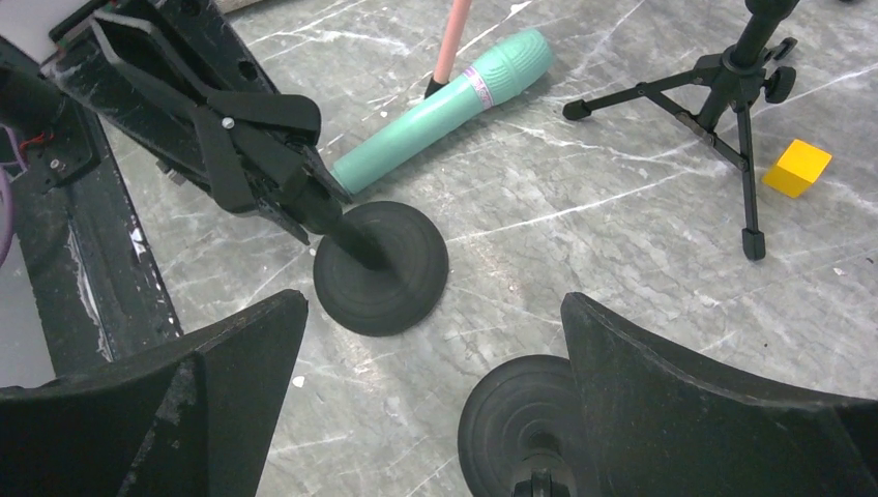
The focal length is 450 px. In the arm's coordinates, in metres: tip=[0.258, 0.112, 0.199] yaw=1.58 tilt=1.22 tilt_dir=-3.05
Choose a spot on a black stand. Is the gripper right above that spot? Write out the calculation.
Black stand: at (730, 71)
Where the gripper would land: (495, 358)
Gap right in the picture ~ 0.156 m
Gap up in the picture ~ 0.156 m
Picture right, in the arm's axes = (cos(yaw), sin(yaw)) = (cos(1.58), sin(1.58)) = (-0.009, 1.000)
Picture up, in the arm's axes = (-sin(yaw), cos(yaw)) = (-1.000, -0.009)
Move = gap right * picture right + gap up * picture up = 0.156 * (-0.009, 1.000) + 0.156 * (-1.000, -0.009) = (-0.157, 0.155) m
Target = tip + move = (0.258, 0.112) + (-0.157, 0.155) = (0.101, 0.267) m
Distance to move = sqrt((-0.157)**2 + 0.155**2) = 0.221 m
Lined up (within 0.02 m)? 0.221 >= 0.02, so no
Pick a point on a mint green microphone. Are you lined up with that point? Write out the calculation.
Mint green microphone: at (514, 64)
Where the gripper would land: (495, 358)
Gap right in the picture ~ 0.027 m
Gap up in the picture ~ 0.223 m
Picture right, in the arm's axes = (cos(yaw), sin(yaw)) = (cos(1.58), sin(1.58)) = (-0.009, 1.000)
Picture up, in the arm's axes = (-sin(yaw), cos(yaw)) = (-1.000, -0.009)
Move = gap right * picture right + gap up * picture up = 0.027 * (-0.009, 1.000) + 0.223 * (-1.000, -0.009) = (-0.223, 0.025) m
Target = tip + move = (0.258, 0.112) + (-0.223, 0.025) = (0.035, 0.137) m
Distance to move = sqrt((-0.223)**2 + 0.025**2) = 0.224 m
Lined up (within 0.02 m)? 0.224 >= 0.02, so no
